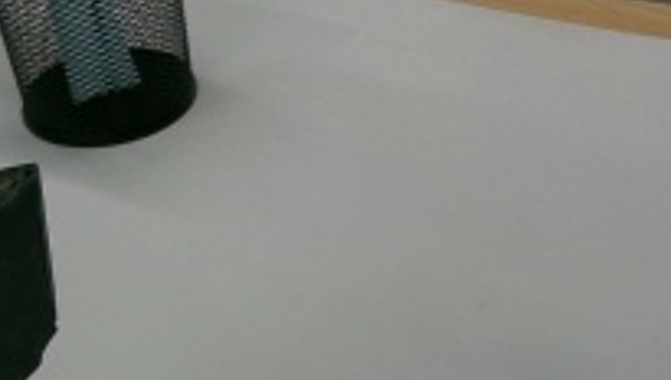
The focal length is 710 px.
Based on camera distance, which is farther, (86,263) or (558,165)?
(558,165)

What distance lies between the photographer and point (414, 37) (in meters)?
0.39

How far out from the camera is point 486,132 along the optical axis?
313 mm

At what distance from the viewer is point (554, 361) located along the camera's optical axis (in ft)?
0.72

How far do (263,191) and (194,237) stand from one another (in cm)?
3.5

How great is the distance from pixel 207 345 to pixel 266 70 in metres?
0.17

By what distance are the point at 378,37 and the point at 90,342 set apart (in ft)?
0.76

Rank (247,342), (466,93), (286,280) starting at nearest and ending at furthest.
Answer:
(247,342) → (286,280) → (466,93)

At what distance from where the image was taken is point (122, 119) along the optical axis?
30.7 centimetres

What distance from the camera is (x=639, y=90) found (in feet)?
1.11

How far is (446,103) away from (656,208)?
0.10m

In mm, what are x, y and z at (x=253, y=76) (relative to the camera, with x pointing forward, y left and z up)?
(355, 41, 57)

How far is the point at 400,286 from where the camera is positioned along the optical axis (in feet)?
0.80

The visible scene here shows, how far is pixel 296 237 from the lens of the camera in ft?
0.86

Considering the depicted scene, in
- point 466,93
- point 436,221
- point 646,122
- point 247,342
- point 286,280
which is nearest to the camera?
point 247,342

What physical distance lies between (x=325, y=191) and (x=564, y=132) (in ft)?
0.36

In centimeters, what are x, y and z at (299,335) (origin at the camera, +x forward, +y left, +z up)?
(22.8, 1.1, -4.6)

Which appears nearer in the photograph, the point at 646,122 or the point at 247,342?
the point at 247,342

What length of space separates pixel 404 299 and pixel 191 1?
0.27 m

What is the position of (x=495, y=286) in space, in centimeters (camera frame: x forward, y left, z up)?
(24.2, -5.3, -3.2)

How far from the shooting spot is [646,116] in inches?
12.65

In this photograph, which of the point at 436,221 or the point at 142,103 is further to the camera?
the point at 142,103

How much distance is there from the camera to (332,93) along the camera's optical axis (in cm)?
34.2
